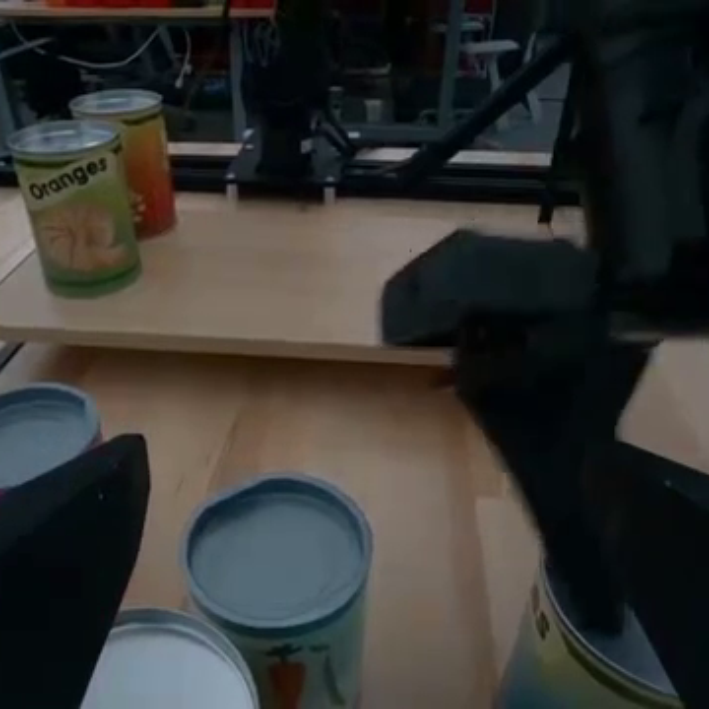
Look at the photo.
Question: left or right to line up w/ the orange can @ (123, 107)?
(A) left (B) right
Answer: (A) left

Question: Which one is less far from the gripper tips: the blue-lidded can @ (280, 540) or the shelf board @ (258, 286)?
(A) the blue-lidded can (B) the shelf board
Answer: (A) the blue-lidded can

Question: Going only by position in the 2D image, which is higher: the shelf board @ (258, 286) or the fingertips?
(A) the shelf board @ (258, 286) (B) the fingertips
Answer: (A) the shelf board @ (258, 286)

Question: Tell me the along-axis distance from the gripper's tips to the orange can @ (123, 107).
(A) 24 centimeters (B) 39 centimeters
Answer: (B) 39 centimeters

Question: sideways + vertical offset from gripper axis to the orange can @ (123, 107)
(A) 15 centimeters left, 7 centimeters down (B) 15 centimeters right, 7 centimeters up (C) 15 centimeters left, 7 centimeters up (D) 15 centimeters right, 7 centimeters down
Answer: (C) 15 centimeters left, 7 centimeters up

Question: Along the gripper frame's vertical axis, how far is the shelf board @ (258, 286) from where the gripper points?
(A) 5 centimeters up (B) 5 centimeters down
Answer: (B) 5 centimeters down

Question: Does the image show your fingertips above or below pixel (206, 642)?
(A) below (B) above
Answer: (B) above

